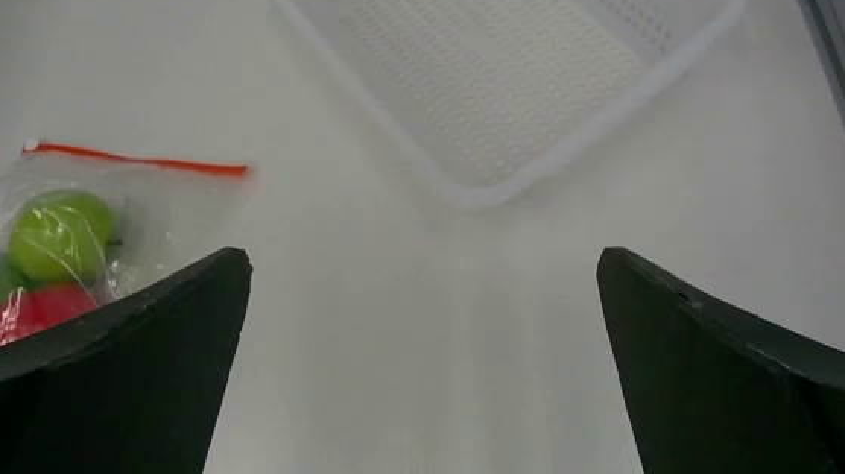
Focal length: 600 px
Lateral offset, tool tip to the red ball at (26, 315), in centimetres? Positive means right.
-30.8

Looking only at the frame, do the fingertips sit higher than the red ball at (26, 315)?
yes

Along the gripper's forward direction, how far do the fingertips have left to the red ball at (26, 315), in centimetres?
12.8

